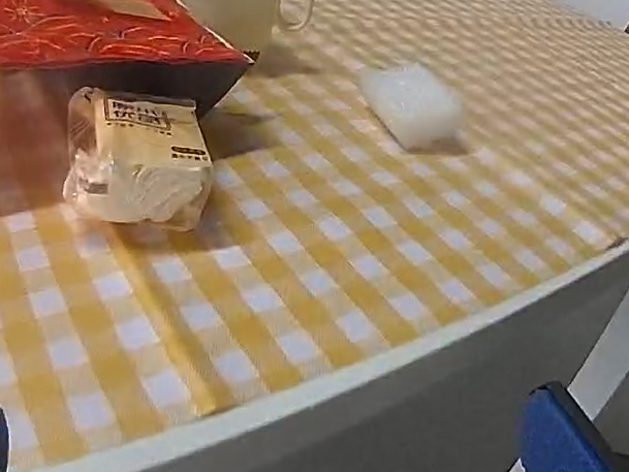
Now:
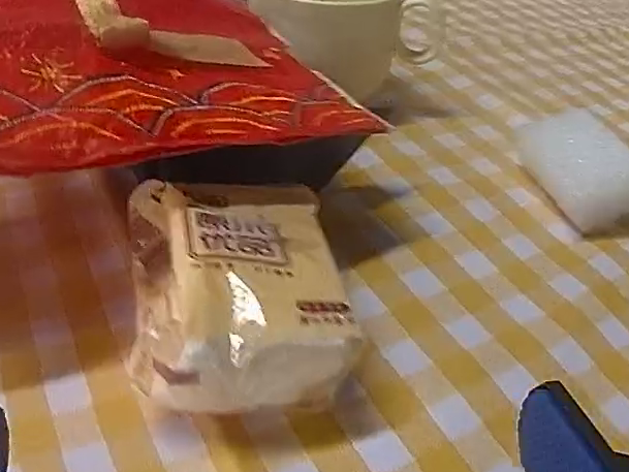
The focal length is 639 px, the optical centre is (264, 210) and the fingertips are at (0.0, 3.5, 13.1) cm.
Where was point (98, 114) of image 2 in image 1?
[53, 36]
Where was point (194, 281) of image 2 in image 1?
[107, 132]
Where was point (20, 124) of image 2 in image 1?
[3, 38]
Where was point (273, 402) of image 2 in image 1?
[155, 217]
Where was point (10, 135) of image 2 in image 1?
out of view
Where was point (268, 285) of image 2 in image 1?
[154, 137]
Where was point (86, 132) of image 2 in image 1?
[45, 45]
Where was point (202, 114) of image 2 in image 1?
[120, 41]
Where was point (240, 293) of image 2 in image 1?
[137, 143]
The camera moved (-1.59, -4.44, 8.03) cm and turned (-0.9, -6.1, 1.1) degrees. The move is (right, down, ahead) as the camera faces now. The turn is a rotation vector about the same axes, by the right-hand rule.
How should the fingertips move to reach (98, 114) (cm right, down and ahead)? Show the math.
Match in image 1: (53, 36)
Lens distortion: too large to triangulate
Depth by eye ≈ 15.4 cm
Right of the camera = (x − centre x) × depth / focal length = (98 − 264) × 15.4 / 639 = -4.0 cm
Down from the camera = (y − centre y) × depth / focal length = (114 − 210) × 15.4 / 639 = -2.3 cm
Offset = (right, down, depth) − fingertips = (-4.0, -2.3, 15.4) − (0.0, 3.5, 13.1) = (-4.0, -5.8, 2.3) cm
Would the fingertips close on that exact spot? no
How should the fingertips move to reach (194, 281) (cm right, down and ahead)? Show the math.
Match in image 1: (107, 132)
Lens distortion: small
Corrected for the turn = (107, 132) rotated by (0.9, 6.1, -1.1) degrees = (176, 126)
Shift in y = 126 − 281 = -155 px
Pixels from centre = 126 − 210 = -84 px
Depth = (focal length × move down − pixels from centre × move ahead) / shift = (639 × (-4.44) − (-84) × 8.03) / (-155) = (-2837.16 − (-674.52)) / (-155) = -2162.64 / (-155) = 14.0 cm
Right of the camera = (x − centre x) × depth / focal length = (194 − 264) × 14.0 / 639 = -1.5 cm
Down from the camera = (y − centre y) × depth / focal length = (281 − 210) × 14.0 / 639 = 1.6 cm
Offset = (right, down, depth) − fingertips = (-1.5, 1.6, 14.0) − (0.0, 3.5, 13.1) = (-1.5, -1.9, 0.9) cm
Would the fingertips close on that exact spot? maybe
